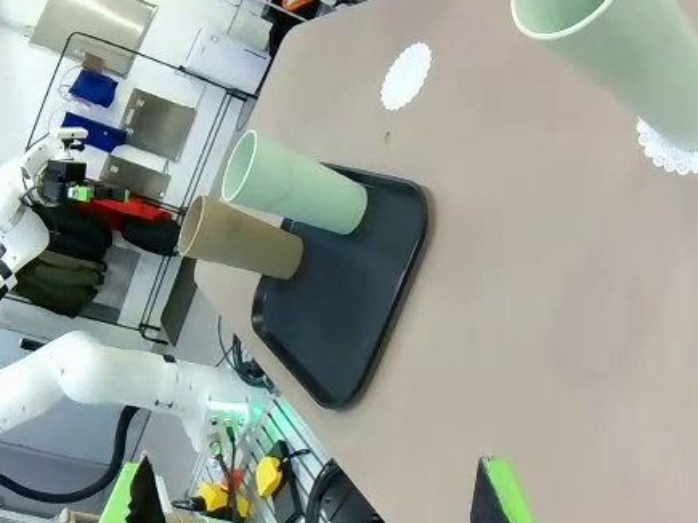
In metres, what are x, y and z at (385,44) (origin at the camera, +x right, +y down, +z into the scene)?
(0.056, -0.312, 0.792)

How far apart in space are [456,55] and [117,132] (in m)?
3.81

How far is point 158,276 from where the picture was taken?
436.0cm

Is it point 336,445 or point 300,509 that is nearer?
point 336,445

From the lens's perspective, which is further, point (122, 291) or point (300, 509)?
point (122, 291)

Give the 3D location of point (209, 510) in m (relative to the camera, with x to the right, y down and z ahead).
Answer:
(-0.254, 0.457, 0.974)

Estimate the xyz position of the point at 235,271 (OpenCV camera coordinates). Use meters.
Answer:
(-0.202, 0.017, 1.015)

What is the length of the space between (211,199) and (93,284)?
3553 mm

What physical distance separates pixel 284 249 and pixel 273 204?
0.486 ft

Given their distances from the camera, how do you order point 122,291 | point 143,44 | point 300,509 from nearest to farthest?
1. point 300,509
2. point 143,44
3. point 122,291

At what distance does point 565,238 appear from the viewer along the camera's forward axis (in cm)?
43.6

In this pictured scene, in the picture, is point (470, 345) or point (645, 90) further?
point (470, 345)

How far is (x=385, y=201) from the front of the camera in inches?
26.24

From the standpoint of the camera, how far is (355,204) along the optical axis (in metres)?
0.69

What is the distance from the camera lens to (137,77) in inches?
157.87

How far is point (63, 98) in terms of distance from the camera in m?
3.87

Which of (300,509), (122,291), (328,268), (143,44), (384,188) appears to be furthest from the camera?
(122,291)

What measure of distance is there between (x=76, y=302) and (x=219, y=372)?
3236 millimetres

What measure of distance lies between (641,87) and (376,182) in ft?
1.34

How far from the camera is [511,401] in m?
0.43

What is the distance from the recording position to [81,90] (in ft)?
12.15

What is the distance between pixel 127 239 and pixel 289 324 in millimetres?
3574

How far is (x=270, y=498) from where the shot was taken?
960mm
